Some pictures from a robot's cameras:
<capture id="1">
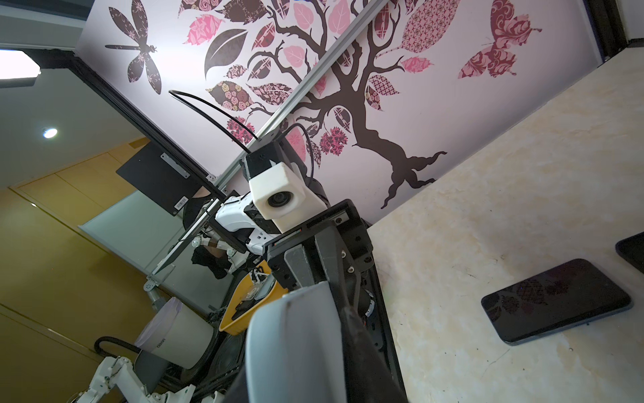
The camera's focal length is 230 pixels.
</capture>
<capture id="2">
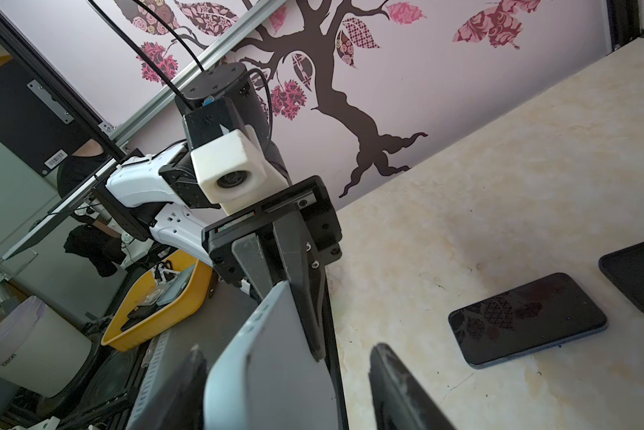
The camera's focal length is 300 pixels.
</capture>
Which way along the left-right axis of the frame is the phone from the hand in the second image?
right
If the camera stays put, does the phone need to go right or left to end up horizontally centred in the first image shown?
left
